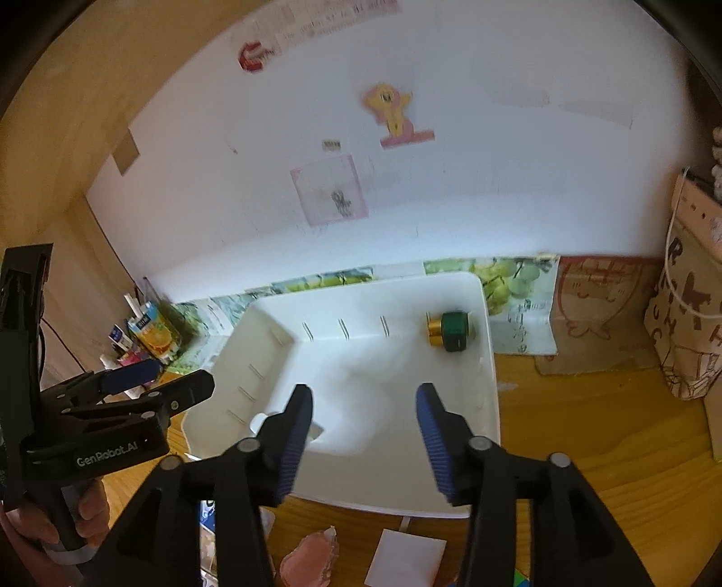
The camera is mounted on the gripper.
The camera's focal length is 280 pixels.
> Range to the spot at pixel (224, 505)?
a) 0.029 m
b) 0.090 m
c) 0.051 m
c
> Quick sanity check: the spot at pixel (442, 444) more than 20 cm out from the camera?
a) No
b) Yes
a
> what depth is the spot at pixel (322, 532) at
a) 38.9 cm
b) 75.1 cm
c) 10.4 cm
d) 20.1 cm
d
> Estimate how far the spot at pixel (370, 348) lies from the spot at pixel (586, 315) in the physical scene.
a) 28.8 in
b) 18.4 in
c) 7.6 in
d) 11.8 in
d
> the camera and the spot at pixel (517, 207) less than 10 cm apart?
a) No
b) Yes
a
